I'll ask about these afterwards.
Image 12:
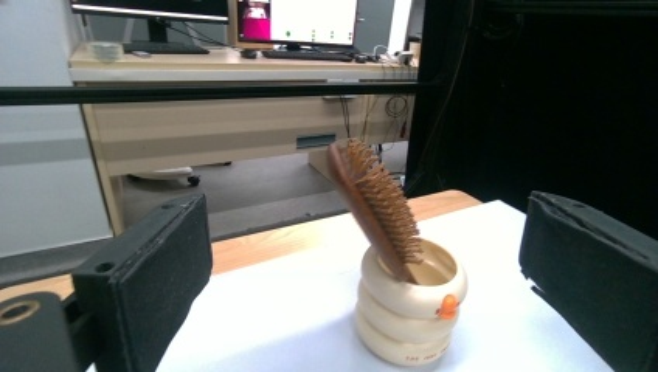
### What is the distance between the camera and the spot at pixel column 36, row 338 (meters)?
~0.05 meters

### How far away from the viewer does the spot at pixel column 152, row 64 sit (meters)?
~1.17 meters

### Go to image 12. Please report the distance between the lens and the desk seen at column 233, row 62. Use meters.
~1.31 meters

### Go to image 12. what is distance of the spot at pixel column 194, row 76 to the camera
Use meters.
~1.22 meters

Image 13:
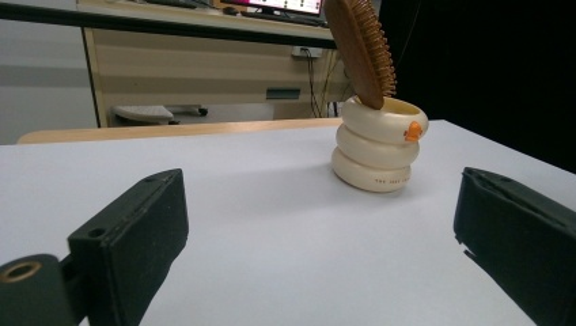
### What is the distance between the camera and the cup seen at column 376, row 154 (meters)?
~0.33 meters

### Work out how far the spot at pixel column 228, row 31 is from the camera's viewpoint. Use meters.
~1.07 meters

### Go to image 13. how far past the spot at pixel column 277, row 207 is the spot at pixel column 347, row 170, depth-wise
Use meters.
~0.05 meters

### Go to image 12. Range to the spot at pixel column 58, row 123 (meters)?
~1.11 meters

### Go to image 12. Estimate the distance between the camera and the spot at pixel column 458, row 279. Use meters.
~0.30 meters

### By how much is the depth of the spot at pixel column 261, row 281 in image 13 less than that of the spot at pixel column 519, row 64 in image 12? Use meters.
1.16 meters

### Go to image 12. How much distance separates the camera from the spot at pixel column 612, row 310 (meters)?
~0.07 meters

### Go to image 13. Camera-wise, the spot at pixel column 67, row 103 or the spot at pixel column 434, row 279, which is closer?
the spot at pixel column 434, row 279

